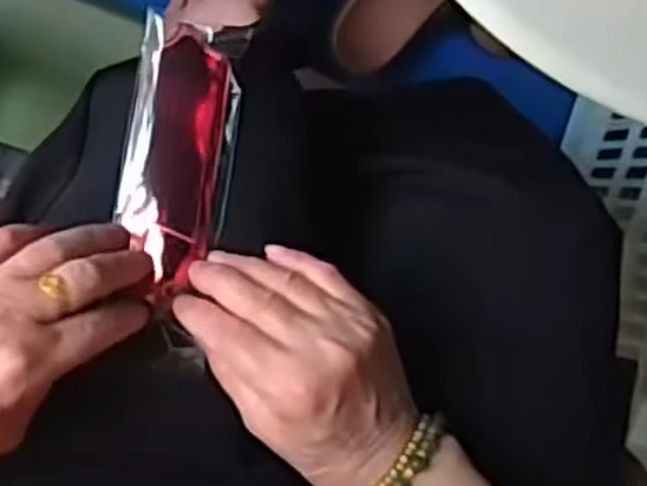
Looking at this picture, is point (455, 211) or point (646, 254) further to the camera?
point (646, 254)

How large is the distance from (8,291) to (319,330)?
0.436ft

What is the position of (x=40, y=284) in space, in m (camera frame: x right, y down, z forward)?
(-0.120, 0.018, 0.384)

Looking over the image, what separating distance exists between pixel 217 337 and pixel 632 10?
8.48 inches

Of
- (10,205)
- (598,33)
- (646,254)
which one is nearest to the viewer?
(598,33)

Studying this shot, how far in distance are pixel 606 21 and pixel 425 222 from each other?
17.4cm

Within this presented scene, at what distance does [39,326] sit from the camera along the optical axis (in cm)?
37.5

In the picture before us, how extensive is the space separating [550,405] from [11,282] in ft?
0.922

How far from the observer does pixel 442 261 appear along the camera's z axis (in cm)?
50.0

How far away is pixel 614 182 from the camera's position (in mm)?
868

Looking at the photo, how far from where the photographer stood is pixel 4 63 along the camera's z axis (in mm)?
934

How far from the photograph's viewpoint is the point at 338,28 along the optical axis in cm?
86.4

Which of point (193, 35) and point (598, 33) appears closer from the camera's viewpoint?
point (598, 33)

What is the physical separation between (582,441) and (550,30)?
248 mm

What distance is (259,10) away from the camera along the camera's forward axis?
2.521 ft

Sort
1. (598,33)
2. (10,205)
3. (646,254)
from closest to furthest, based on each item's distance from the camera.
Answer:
(598,33)
(10,205)
(646,254)

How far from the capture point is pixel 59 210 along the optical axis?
48.8 cm

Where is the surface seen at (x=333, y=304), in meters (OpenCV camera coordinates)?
(0.003, 0.027, 0.419)

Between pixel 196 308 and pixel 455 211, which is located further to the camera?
pixel 455 211

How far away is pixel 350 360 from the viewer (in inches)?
15.76

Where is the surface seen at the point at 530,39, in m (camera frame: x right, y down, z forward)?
(0.076, -0.076, 0.354)

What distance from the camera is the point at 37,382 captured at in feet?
1.245

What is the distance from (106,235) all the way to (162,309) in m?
0.048
